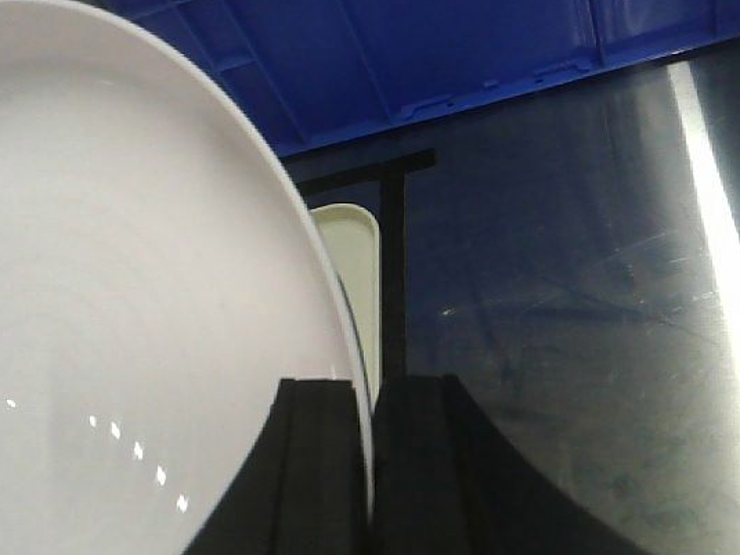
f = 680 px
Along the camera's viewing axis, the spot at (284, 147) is 50cm out.
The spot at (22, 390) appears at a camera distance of 17cm.
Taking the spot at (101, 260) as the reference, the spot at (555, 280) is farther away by 20cm.
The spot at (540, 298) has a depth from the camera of 35cm.
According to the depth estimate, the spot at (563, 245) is 37cm from the camera.
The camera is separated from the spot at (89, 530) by 16cm.
